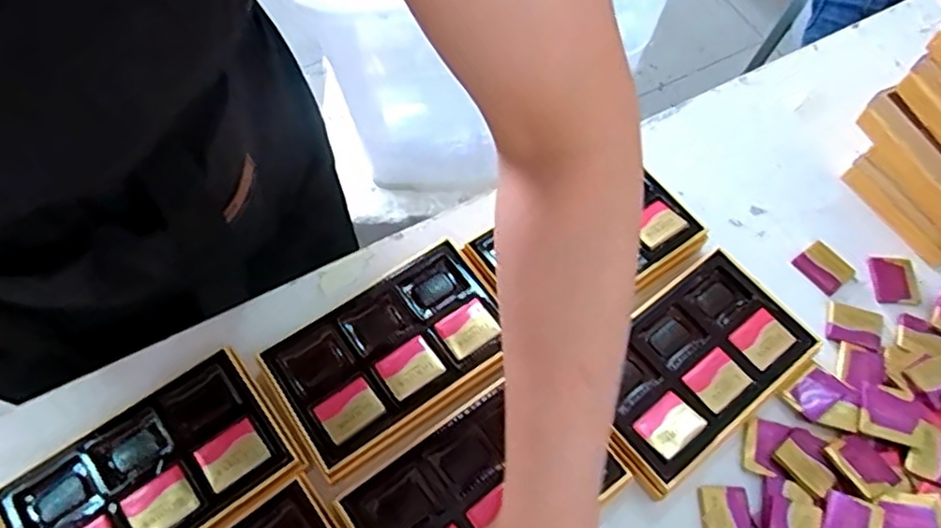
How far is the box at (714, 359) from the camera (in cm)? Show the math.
Endpoints: (611, 442), (771, 295)
Real span ≈ 15.6 cm
Span in pixels = √((771 − 611)² + (442 − 295)²) = 217 px
Focal length ≈ 650 px
Depth = focal length × real span ÷ span in pixels = 650 × 15.6 ÷ 217 = 46.7 cm
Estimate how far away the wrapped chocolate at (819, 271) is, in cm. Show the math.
Endpoints: (804, 250), (843, 284)
Real span ≈ 4.2 cm
Span in pixels = √((843 − 804)² + (284 − 250)²) = 52 px
Depth = focal length × real span ÷ span in pixels = 650 × 4.2 ÷ 52 = 52.5 cm
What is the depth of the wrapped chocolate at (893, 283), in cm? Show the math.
Endpoints: (870, 280), (917, 281)
Real span ≈ 3.7 cm
Span in pixels = √((917 − 870)² + (281 − 280)²) = 47 px
Depth = focal length × real span ÷ span in pixels = 650 × 3.7 ÷ 47 = 51.2 cm
